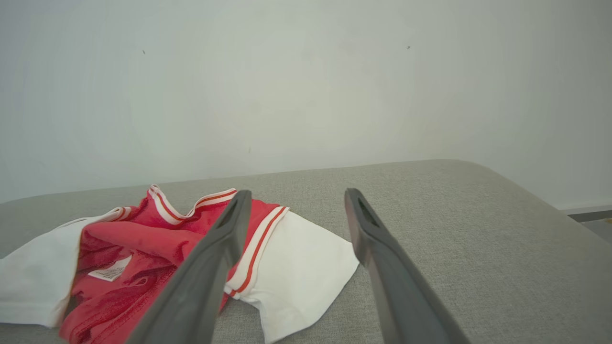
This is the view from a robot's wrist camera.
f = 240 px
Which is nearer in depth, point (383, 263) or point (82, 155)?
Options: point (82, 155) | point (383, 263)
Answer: point (383, 263)
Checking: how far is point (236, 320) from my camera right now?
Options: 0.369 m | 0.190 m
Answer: 0.190 m
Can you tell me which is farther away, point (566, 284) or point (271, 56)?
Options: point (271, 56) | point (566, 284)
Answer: point (271, 56)
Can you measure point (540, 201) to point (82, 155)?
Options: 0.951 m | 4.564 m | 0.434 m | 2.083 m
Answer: 0.951 m
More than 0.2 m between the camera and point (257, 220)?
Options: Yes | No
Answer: Yes
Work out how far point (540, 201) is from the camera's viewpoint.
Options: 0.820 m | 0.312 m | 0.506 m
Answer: 0.312 m
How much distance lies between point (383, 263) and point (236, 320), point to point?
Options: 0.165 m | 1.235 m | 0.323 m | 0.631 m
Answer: 0.165 m
